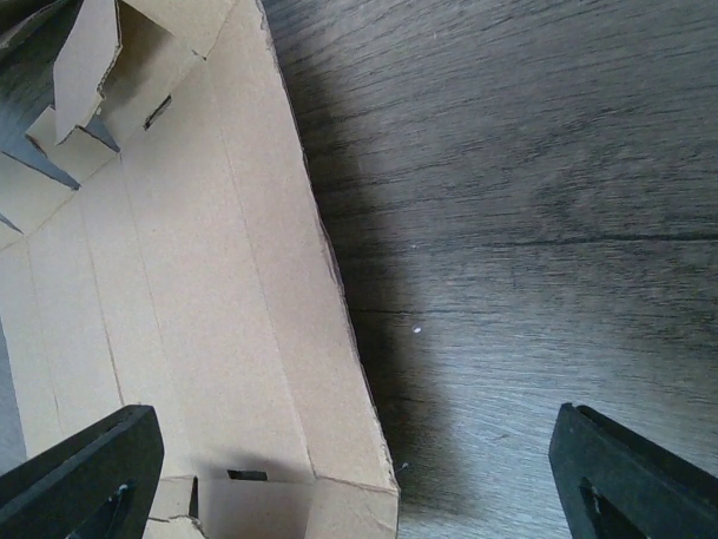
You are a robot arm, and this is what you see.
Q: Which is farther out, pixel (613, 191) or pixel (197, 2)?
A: Pixel (197, 2).
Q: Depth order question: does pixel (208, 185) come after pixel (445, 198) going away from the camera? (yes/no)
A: Yes.
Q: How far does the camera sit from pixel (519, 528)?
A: 14.1 cm.
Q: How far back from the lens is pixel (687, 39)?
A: 10.9 cm.
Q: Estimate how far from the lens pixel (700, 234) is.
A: 11.0 cm.
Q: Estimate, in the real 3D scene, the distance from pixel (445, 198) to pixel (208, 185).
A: 11.1 cm.
